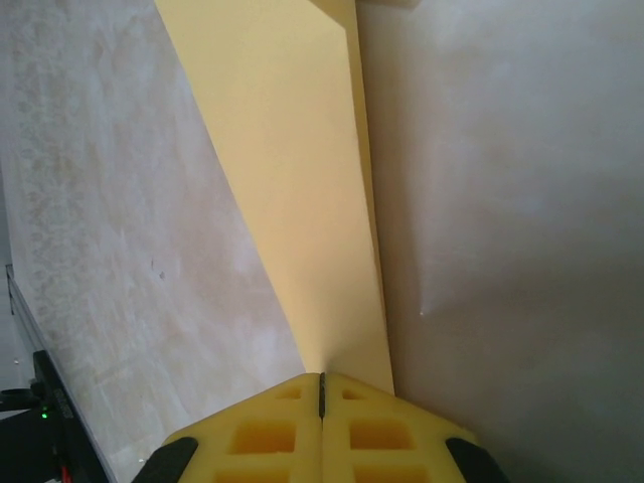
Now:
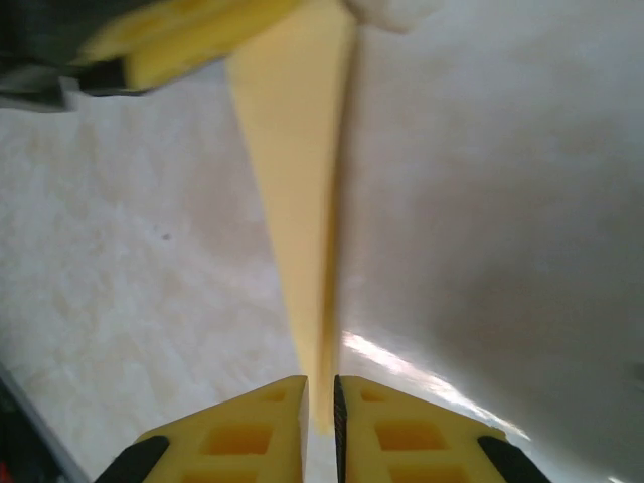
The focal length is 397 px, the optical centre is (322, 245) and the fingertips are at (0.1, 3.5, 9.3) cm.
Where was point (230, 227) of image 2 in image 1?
[216, 274]
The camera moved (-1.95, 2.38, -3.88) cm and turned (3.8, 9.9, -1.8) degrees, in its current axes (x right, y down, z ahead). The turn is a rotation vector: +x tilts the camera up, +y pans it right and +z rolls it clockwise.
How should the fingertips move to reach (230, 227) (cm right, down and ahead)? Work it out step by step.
Same point in image 1: (216, 274)
Lens distortion: small
With the camera's turn undone = (216, 274) rotated by (-3.8, -9.9, 1.8) degrees = (136, 299)
Parallax in x = 136 - 230 = -94 px
Pixels from centre = 136 - 322 = -186 px
Depth = (focal length * move right - pixels from centre * move ahead) / parallax = (397 * (-1.95) - (-186) * (-3.88)) / (-94) = (-774.15 - 721.68) / (-94) = -1495.83 / (-94) = 15.9 cm
Right of the camera = (x - centre x) * depth / focal length = (230 - 322) * 15.9 / 397 = -3.7 cm
Down from the camera = (y - centre y) * depth / focal length = (227 - 245) * 15.9 / 397 = -0.7 cm
Offset = (right, down, depth) - fingertips = (-3.7, -0.7, 15.9) - (0.1, 3.5, 9.3) = (-3.8, -4.2, 6.6) cm
Between the fingers? no
